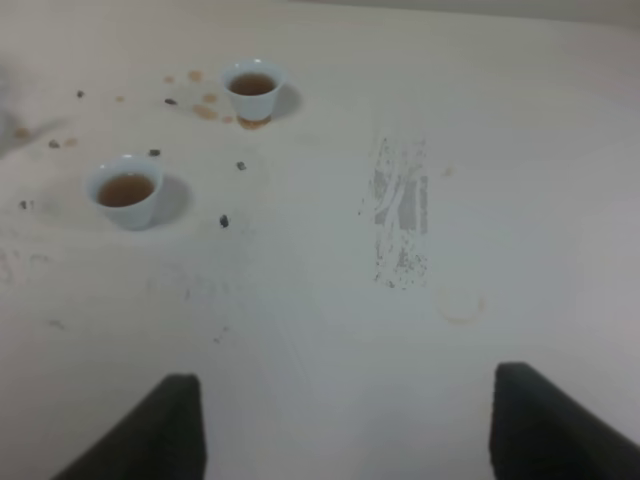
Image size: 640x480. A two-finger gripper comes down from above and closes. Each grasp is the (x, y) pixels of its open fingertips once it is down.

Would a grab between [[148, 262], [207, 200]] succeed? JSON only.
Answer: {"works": false, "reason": "misses"}

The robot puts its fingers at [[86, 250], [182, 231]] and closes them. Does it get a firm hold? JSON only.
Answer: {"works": false, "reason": "slips"}

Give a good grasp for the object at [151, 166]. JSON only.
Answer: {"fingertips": [[83, 219], [179, 191]]}

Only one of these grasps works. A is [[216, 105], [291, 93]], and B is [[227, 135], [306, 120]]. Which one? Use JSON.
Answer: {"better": "A", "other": "slips"}

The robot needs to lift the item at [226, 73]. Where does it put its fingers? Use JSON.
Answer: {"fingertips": [[214, 102], [295, 99]]}

